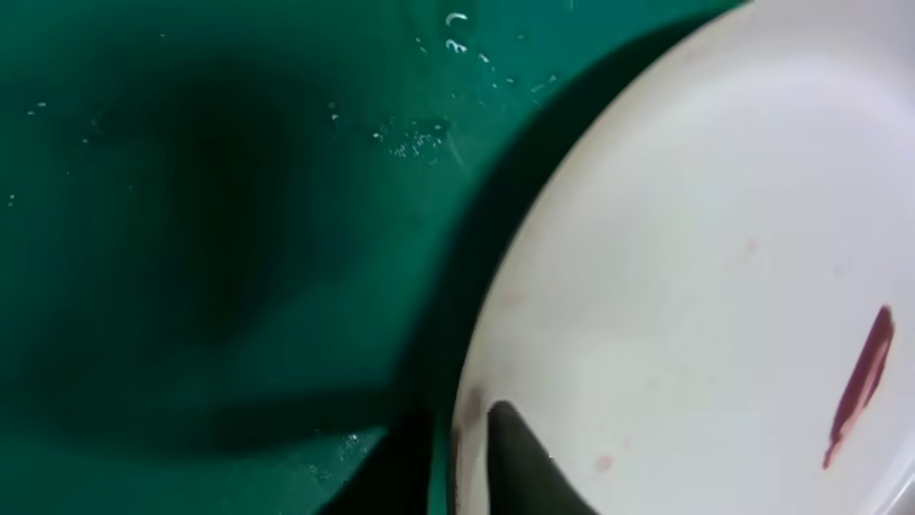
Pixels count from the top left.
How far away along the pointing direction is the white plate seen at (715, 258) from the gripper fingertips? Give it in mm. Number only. 32
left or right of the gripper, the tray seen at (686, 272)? right
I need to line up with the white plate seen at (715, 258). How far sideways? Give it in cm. 6.4 right
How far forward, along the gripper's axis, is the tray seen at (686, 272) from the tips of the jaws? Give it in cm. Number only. 2.9
